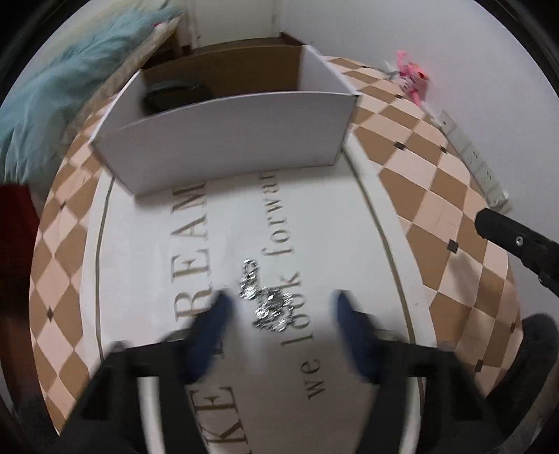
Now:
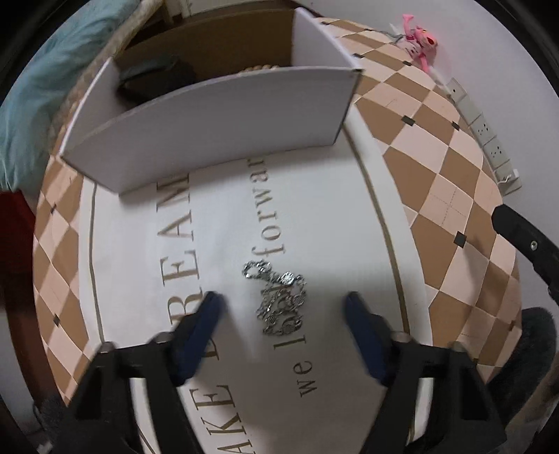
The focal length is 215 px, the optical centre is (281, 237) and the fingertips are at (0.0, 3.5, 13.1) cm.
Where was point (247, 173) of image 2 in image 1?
[259, 185]
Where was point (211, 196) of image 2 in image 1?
[225, 202]
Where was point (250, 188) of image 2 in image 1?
[261, 198]
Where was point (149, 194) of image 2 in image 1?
[165, 198]
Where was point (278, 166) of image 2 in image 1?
[287, 180]
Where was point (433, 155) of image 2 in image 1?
[423, 174]
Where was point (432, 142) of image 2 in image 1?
[422, 163]
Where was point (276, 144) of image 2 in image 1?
[286, 160]
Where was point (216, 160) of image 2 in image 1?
[231, 171]
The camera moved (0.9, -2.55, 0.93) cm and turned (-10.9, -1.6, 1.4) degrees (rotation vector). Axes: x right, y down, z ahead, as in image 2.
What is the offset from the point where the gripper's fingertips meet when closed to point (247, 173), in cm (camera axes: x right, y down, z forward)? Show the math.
Same point in image 1: (259, 185)
Lens distortion: small
Corrected for the turn = (259, 185) rotated by (10.9, 1.6, -1.4) degrees = (262, 140)
Disparity in y = 140 - 173 = -33 px
Pixels from centre = 140 - 237 = -97 px
Depth = (focal length * move down - pixels from centre * move ahead) / disparity = (215 * (-2.55) - (-97) * 0.93) / (-33) = (-548.25 - (-90.21)) / (-33) = -458.04 / (-33) = 13.9 cm
Right of the camera ≈ -2.3 cm
Down from the camera ≈ -4.3 cm
From the fingertips = (right, down, depth) - fingertips = (-2.3, -4.3, 13.9) - (0.0, 3.5, 13.1) = (-2.3, -7.8, 0.8) cm
If I closed now, would that point be between the fingertips? no
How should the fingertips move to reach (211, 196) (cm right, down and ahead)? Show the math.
Same point in image 1: (225, 202)
Lens distortion: small
Corrected for the turn = (225, 202) rotated by (10.9, 1.6, -1.4) degrees = (227, 160)
Disparity in y = 160 - 196 = -36 px
Pixels from centre = 160 - 237 = -77 px
Depth = (focal length * move down - pixels from centre * move ahead) / disparity = (215 * (-2.55) - (-77) * 0.93) / (-36) = (-548.25 - (-71.61)) / (-36) = -476.64 / (-36) = 13.2 cm
Right of the camera ≈ -4.5 cm
Down from the camera ≈ -2.7 cm
From the fingertips = (right, down, depth) - fingertips = (-4.5, -2.7, 13.2) - (0.0, 3.5, 13.1) = (-4.5, -6.2, 0.1) cm
If I closed now, would that point be between the fingertips? no
